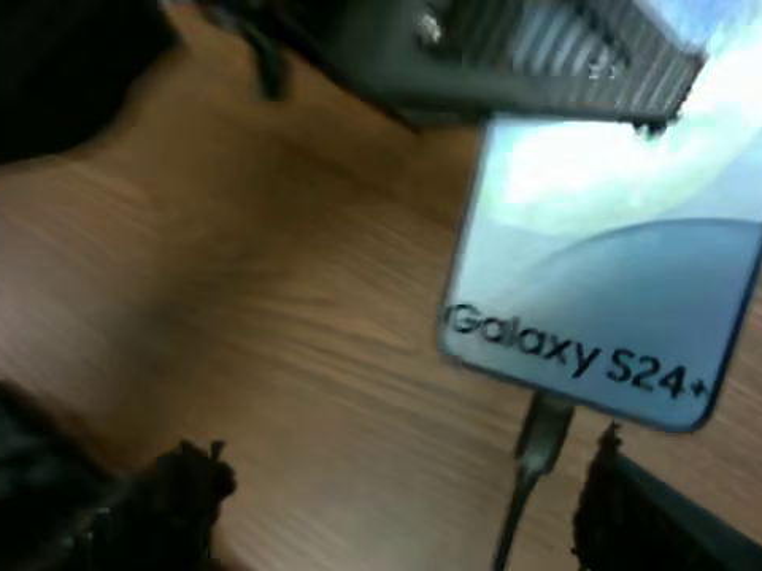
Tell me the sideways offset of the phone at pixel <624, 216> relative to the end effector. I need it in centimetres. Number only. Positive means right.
+5.6

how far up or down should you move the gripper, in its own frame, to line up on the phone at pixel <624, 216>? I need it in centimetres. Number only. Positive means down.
-3.2

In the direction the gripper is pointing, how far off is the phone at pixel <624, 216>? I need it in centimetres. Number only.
5.6

